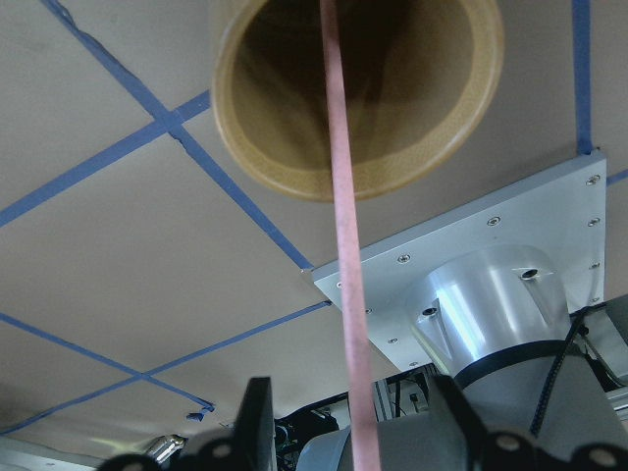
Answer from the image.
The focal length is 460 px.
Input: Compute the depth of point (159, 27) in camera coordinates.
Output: Around 22.9 cm.
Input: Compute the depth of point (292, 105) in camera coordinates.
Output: Around 17.4 cm.
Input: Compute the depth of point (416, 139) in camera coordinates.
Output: Around 15.6 cm.
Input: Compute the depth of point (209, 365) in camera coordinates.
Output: Around 51.7 cm.
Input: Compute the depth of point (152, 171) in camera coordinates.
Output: Around 29.7 cm.
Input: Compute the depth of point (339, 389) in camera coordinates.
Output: Around 63.3 cm.
